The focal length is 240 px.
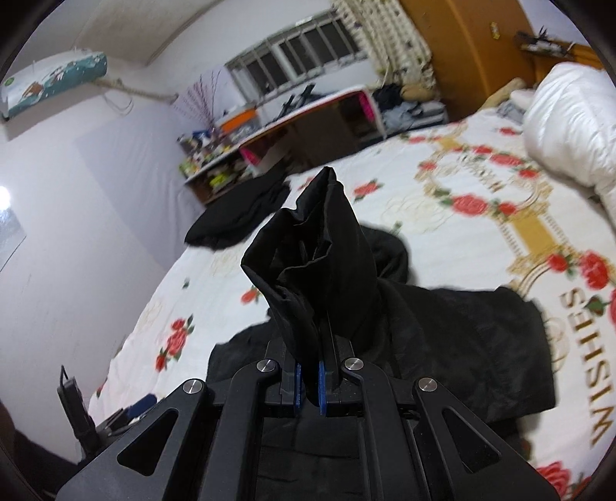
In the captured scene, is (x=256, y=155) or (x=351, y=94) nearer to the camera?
(x=351, y=94)

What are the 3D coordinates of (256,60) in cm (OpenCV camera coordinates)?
(-41.3, -164.5, 142.8)

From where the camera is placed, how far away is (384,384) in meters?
0.066

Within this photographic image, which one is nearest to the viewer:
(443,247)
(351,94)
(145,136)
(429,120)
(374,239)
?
(374,239)

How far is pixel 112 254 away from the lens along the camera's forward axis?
1.097 meters

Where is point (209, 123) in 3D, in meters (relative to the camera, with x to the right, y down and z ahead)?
(-0.852, -1.188, 1.710)

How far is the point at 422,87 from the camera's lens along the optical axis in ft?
3.778

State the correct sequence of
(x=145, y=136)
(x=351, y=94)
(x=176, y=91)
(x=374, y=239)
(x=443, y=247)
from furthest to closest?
(x=176, y=91) → (x=145, y=136) → (x=351, y=94) → (x=443, y=247) → (x=374, y=239)

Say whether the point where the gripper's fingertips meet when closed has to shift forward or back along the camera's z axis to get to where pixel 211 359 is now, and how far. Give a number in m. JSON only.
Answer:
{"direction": "forward", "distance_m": 0.251}

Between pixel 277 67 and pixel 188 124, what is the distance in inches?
37.33

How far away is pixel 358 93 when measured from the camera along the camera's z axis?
93.4 cm

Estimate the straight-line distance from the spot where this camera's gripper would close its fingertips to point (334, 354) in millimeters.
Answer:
46

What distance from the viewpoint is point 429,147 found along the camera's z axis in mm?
782

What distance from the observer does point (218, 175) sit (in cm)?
174.5

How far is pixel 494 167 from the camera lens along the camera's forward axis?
19.72 inches

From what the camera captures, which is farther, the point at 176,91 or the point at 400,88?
the point at 176,91

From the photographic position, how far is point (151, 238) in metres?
1.394

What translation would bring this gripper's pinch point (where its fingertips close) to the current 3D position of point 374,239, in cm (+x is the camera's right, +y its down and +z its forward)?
(10.9, -6.7, 24.3)

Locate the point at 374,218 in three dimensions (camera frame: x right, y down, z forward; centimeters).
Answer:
(17.6, -10.5, 59.4)

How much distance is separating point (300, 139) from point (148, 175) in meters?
1.175

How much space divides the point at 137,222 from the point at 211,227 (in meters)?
0.942

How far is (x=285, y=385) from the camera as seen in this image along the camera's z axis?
0.236ft

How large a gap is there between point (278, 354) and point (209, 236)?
83.9 centimetres

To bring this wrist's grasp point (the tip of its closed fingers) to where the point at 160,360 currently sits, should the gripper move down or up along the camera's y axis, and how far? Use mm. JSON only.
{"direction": "down", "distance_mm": 240}

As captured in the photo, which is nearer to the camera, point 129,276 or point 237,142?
point 129,276

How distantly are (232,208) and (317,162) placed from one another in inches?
38.41

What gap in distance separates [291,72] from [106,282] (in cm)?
201.5
